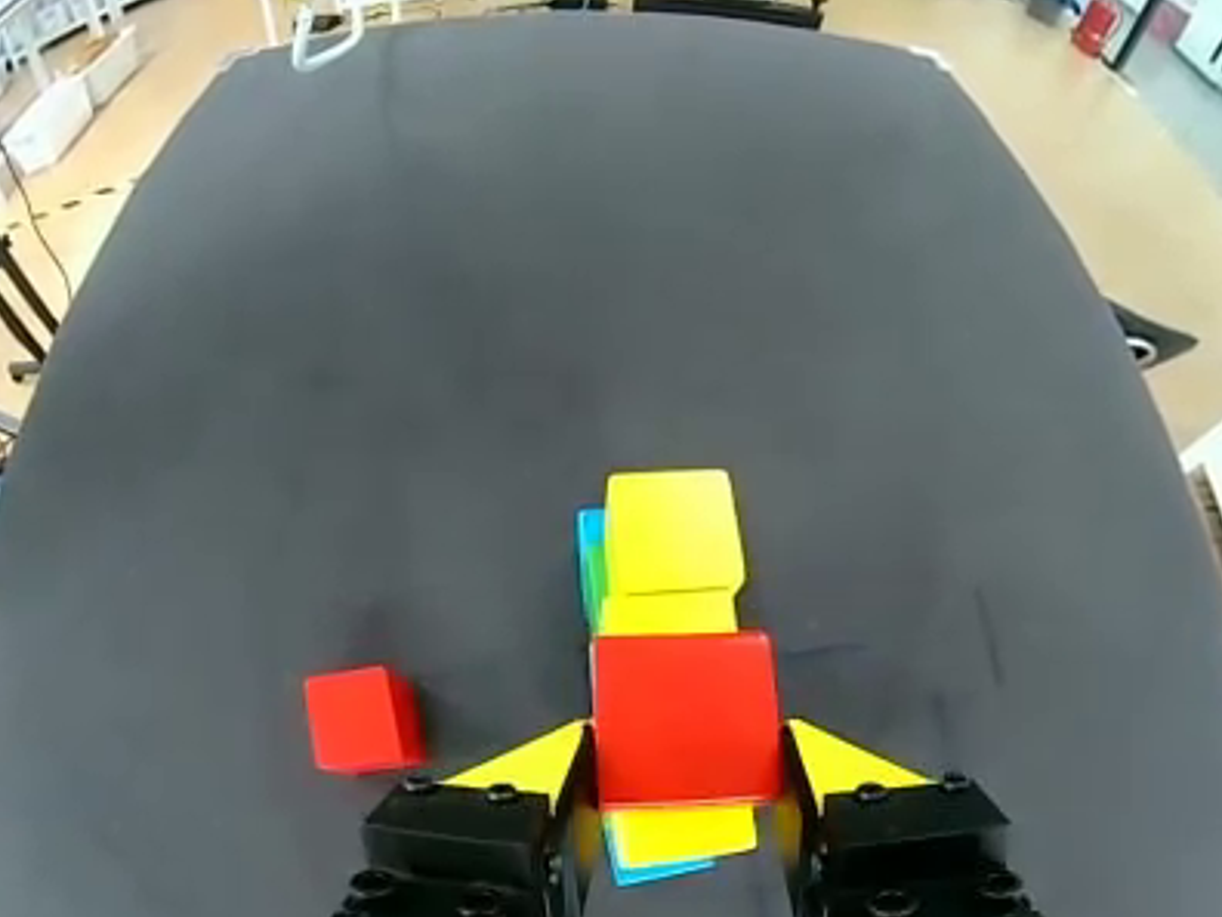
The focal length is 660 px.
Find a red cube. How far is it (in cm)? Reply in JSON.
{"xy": [683, 717], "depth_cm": 10.9}
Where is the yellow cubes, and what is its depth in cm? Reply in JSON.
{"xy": [677, 532], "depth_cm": 15.3}
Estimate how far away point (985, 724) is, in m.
0.232
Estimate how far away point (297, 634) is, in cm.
20.4
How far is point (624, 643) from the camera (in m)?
0.115
